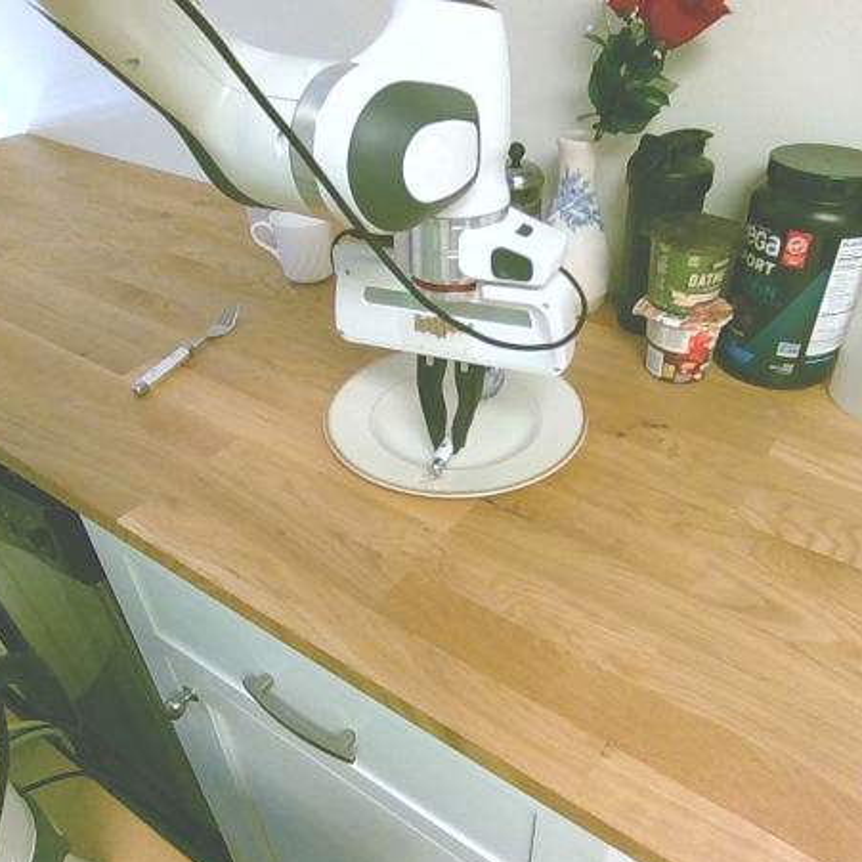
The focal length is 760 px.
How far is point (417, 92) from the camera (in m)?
0.425
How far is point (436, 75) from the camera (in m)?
0.447
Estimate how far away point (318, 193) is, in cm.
45.0
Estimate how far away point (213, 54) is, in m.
0.442
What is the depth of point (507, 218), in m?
0.554
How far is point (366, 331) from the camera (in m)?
0.628
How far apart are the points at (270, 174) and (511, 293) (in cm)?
18.5
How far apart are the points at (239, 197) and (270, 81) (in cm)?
8.4
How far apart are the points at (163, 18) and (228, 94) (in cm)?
5.9
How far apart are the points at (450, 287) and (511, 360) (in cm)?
7.6
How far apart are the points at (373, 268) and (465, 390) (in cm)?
12.5
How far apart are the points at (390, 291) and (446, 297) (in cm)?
4.7
